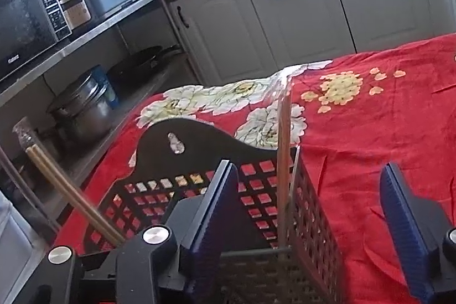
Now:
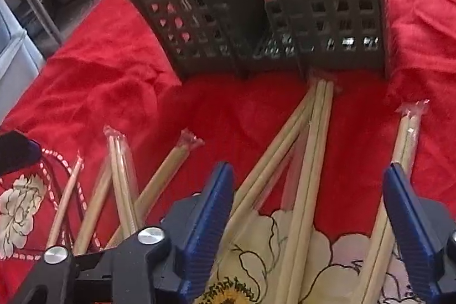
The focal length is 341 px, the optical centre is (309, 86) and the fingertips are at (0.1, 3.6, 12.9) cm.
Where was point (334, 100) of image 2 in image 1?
out of view
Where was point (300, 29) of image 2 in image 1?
[256, 301]
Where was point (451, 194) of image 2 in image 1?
out of view
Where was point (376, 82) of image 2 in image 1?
out of view
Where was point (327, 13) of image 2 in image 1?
[277, 294]
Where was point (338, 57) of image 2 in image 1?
out of view
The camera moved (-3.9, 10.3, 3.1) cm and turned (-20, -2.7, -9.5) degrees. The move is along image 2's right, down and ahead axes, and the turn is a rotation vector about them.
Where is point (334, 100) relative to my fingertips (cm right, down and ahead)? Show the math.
Match in image 1: out of view, so can't triangulate
Estimated depth ≈ 21.6 cm
Right of the camera = (x - centre x) × depth / focal length = (334 - 309) × 21.6 / 341 = 1.6 cm
Down from the camera = (y - centre y) × depth / focal length = (100 - 86) × 21.6 / 341 = 0.9 cm
From the fingertips = (right, down, depth) - fingertips = (1.6, 0.9, 21.6) - (0.1, 3.6, 12.9) = (1.5, -2.7, 8.7) cm
Would closing now pinch that exact spot? no
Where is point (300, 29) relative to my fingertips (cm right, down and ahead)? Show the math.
Match in image 1: (256, 301)
Lens distortion: too large to triangulate
Estimated depth ≈ 21.5 cm
Right of the camera = (x - centre x) × depth / focal length = (300 - 309) × 21.5 / 341 = -0.6 cm
Down from the camera = (y - centre y) × depth / focal length = (29 - 86) × 21.5 / 341 = -3.6 cm
From the fingertips = (right, down, depth) - fingertips = (-0.6, -3.6, 21.5) - (0.1, 3.6, 12.9) = (-0.7, -7.2, 8.6) cm
Would closing now pinch that exact spot? no
